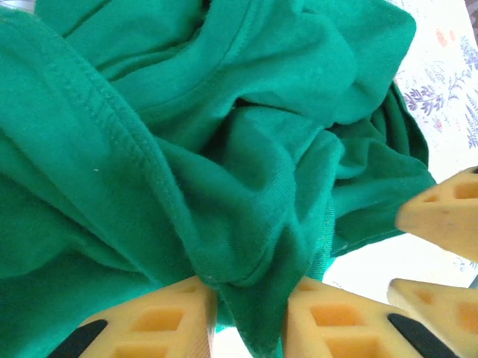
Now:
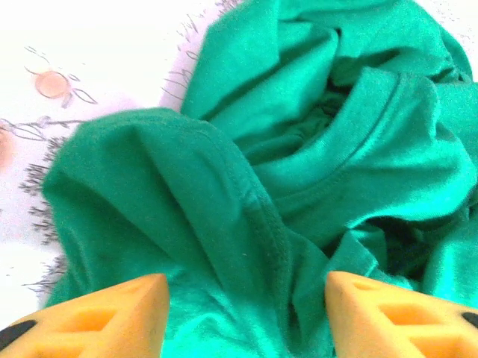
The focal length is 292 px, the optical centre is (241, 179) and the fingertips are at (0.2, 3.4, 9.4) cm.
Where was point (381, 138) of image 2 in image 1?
[251, 29]
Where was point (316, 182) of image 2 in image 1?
[192, 86]
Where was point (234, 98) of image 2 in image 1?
[92, 13]
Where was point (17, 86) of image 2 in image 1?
out of view
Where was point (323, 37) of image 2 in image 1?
out of view
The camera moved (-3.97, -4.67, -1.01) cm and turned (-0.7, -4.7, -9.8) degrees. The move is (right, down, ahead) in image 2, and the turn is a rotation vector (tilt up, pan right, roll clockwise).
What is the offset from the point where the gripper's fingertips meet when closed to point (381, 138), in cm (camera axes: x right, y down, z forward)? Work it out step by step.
Match in image 1: (251, 29)
Lens distortion: small
With the camera's turn undone = (251, 29) rotated by (0.7, 4.7, 9.8) degrees = (301, 29)
Shift in y = 29 − 138 = -109 px
Pixels from centre = 29 − 179 = -150 px
Depth = (focal length × move down − pixels from centre × move ahead) ÷ shift = (292 × (-4.67) − (-150) × (-1.01)) ÷ (-109) = (-1363.64 − 151.5) ÷ (-109) = -1515.14 ÷ (-109) = 13.9 cm
Right of the camera = (x − centre x) × depth ÷ focal length = (381 − 241) × 13.9 ÷ 292 = 6.7 cm
Down from the camera = (y − centre y) × depth ÷ focal length = (138 − 179) × 13.9 ÷ 292 = -2.0 cm
Offset = (right, down, depth) − fingertips = (6.7, -2.0, 13.9) − (0.2, 3.4, 9.4) = (6.5, -5.4, 4.5) cm
Between the fingers? no
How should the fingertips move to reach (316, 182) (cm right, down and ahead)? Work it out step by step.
Match in image 1: (192, 86)
Lens distortion: small
With the camera's turn undone = (192, 86) rotated by (0.7, 4.7, 9.8) degrees = (233, 78)
Shift in y = 78 − 182 = -104 px
Pixels from centre = 78 − 179 = -101 px
Depth = (focal length × move down − pixels from centre × move ahead) ÷ shift = (292 × (-4.67) − (-101) × (-1.01)) ÷ (-104) = (-1363.64 − 102.01) ÷ (-104) = -1465.65 ÷ (-104) = 14.1 cm
Right of the camera = (x − centre x) × depth ÷ focal length = (316 − 241) × 14.1 ÷ 292 = 3.6 cm
Down from the camera = (y − centre y) × depth ÷ focal length = (182 − 179) × 14.1 ÷ 292 = 0.1 cm
Offset = (right, down, depth) − fingertips = (3.6, 0.1, 14.1) − (0.2, 3.4, 9.4) = (3.4, -3.3, 4.7) cm
Between the fingers? no
